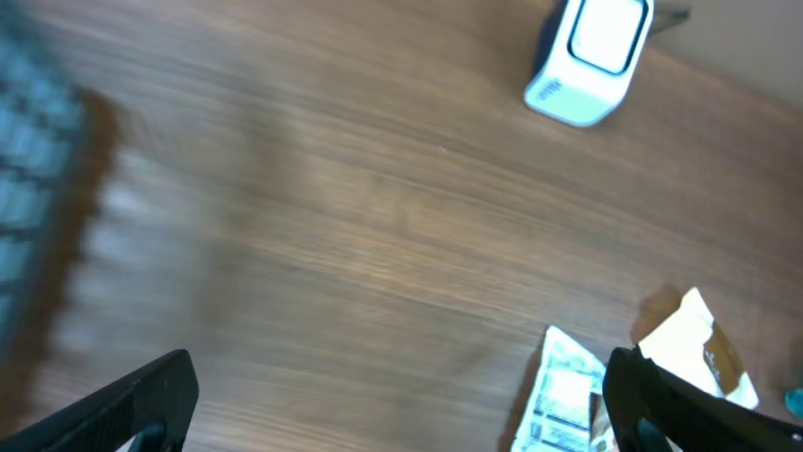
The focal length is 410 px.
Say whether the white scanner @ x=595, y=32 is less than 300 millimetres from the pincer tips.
No.
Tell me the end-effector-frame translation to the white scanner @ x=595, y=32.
Right: 187 millimetres, then up: 70 millimetres, then forward: 365 millimetres.
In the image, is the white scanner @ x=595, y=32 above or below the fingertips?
Above.
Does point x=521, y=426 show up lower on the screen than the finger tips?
Yes.
